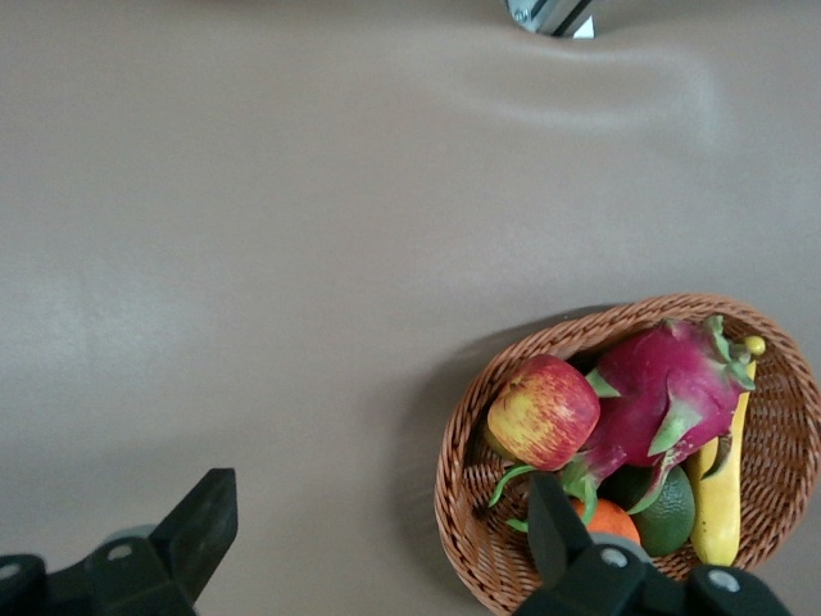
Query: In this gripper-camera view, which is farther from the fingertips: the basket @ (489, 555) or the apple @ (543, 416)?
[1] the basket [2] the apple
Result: [1]
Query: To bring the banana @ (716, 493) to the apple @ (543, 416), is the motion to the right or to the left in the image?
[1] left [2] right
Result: [1]
